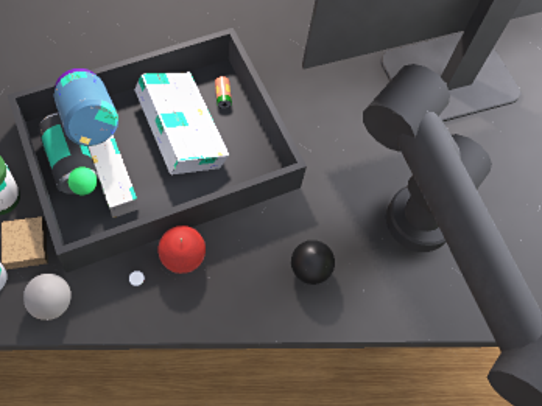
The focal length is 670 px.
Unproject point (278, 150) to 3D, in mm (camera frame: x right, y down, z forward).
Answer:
(11, -90, 1135)

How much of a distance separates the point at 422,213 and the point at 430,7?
0.31 m

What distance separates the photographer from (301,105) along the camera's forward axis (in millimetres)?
1199

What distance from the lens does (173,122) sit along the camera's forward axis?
3.550 feet

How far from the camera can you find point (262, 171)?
1.13 m

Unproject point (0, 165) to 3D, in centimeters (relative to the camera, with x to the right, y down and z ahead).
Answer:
(-40.2, -5.5, 98.0)

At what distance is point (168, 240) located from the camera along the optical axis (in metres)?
1.00

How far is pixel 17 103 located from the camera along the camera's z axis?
1.08m

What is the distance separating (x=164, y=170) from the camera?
43.89 inches

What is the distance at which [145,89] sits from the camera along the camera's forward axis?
43.40 inches

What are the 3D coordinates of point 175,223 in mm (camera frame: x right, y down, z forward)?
(-148, 31, 1036)

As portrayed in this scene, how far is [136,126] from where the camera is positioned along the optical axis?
1.15m

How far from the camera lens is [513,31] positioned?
1.32 meters
